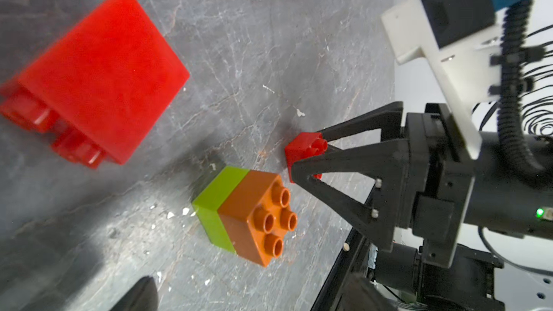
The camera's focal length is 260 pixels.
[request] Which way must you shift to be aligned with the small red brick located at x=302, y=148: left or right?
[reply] right
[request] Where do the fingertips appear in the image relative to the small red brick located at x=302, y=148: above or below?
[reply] Below
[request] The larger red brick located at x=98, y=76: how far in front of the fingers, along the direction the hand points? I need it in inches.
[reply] 0.3
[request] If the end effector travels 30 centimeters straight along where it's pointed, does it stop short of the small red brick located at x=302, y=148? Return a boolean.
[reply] False
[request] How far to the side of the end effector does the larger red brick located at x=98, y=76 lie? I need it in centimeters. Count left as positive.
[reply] +4.1
